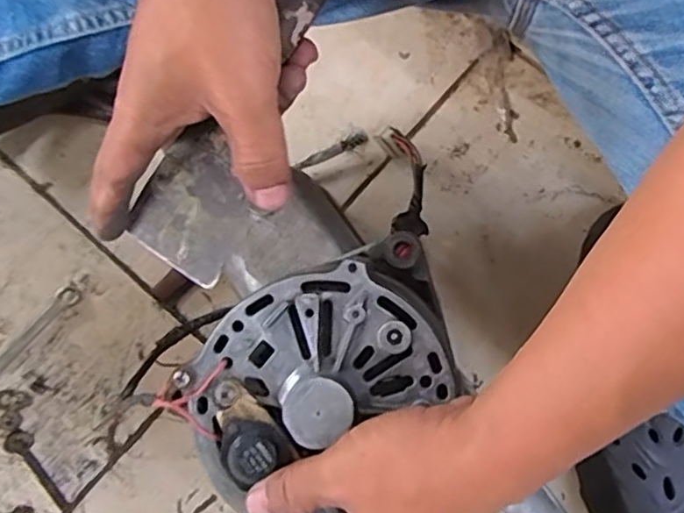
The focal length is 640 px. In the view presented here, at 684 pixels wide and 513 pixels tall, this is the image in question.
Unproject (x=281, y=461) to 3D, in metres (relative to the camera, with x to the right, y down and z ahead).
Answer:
(-0.028, 0.101, 0.325)

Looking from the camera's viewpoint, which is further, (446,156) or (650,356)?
(446,156)

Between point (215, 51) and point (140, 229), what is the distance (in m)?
0.115

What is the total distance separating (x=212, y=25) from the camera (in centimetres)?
25.7

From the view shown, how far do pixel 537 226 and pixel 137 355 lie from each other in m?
0.378

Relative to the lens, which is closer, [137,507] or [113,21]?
[113,21]

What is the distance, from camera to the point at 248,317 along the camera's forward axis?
13.37 inches

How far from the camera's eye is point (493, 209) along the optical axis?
58.5 cm

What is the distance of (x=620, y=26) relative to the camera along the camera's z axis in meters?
0.286

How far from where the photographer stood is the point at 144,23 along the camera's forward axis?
270 mm

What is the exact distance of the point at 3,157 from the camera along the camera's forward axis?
2.138 feet

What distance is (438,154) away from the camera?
606 mm

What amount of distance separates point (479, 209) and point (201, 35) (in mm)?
380

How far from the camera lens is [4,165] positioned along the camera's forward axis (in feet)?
2.139

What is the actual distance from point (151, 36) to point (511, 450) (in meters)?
0.217

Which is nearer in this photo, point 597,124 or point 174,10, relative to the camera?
point 174,10

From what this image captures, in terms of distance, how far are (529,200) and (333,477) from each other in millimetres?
381

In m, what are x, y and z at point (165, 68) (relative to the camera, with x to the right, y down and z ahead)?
(-0.071, -0.076, 0.267)

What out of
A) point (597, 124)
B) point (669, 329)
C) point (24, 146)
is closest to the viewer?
point (669, 329)

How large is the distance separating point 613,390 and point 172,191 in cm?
22.5

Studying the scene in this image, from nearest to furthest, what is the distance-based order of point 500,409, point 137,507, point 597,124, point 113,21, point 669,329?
point 669,329 → point 500,409 → point 597,124 → point 113,21 → point 137,507

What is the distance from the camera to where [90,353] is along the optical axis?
600 millimetres

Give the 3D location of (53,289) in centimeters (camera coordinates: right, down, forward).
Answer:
(-25.8, 2.9, 61.7)
